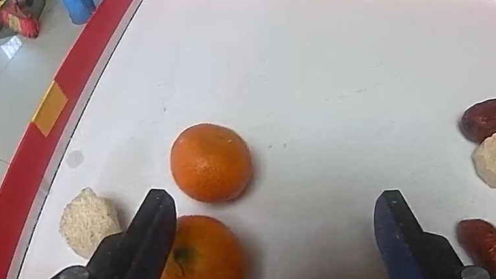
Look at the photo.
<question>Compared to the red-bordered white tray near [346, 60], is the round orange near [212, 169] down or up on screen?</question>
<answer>down</answer>
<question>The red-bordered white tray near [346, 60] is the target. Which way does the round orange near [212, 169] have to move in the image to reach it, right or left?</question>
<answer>right</answer>
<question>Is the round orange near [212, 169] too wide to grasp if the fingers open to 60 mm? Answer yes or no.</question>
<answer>No.</answer>
